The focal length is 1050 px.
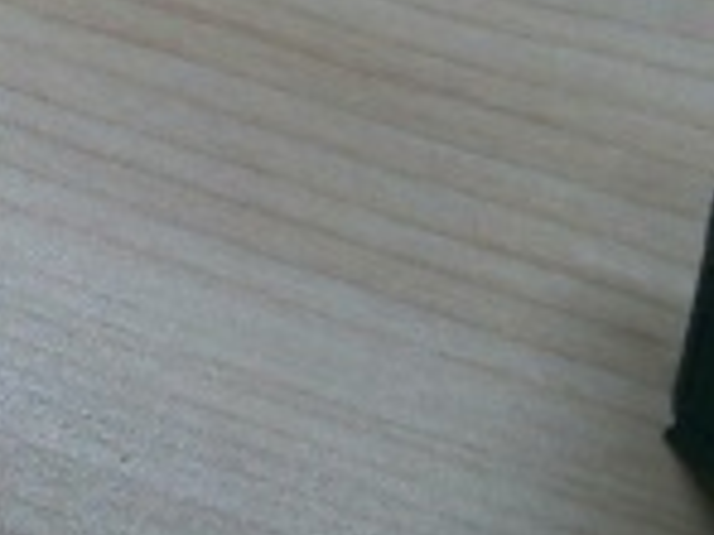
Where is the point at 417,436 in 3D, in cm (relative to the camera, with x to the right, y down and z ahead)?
(0.5, 1.5, 10.2)

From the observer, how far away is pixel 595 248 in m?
0.113

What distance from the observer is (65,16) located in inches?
4.40

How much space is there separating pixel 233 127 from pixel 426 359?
0.031m

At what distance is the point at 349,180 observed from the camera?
4.36 inches

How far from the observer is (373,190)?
0.111 meters

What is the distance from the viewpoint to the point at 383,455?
10.0 centimetres

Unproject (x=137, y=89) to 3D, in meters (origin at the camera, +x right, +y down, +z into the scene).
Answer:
(-0.024, -0.019, 0.110)

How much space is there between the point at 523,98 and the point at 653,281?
2.3cm

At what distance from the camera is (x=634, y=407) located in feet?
0.351

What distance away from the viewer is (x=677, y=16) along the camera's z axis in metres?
0.126

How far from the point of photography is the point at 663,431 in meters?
0.107

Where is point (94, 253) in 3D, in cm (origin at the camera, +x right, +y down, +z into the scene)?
(-2.6, -0.1, 10.2)

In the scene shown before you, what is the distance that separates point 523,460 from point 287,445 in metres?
0.021

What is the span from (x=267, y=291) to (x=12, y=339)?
25mm

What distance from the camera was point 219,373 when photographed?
10.0 cm

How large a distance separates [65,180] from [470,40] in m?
0.048

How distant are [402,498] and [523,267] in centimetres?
2.7
